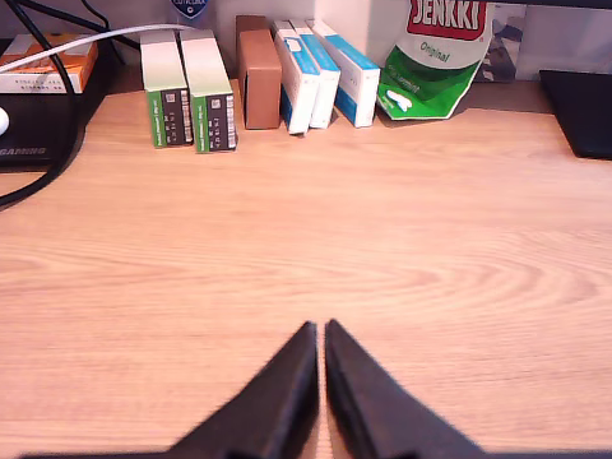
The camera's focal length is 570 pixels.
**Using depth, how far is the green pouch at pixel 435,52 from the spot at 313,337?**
454 mm.

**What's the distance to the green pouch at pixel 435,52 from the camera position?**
521 mm.

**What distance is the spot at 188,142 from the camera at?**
446 mm.

